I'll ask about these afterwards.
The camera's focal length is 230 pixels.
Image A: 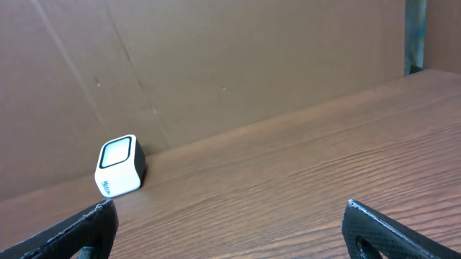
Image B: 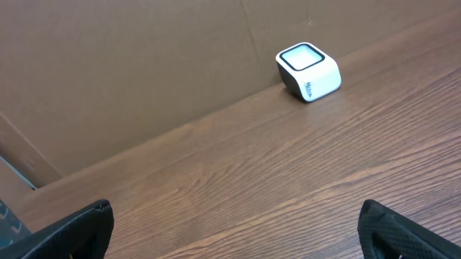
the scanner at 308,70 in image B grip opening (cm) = 11.0
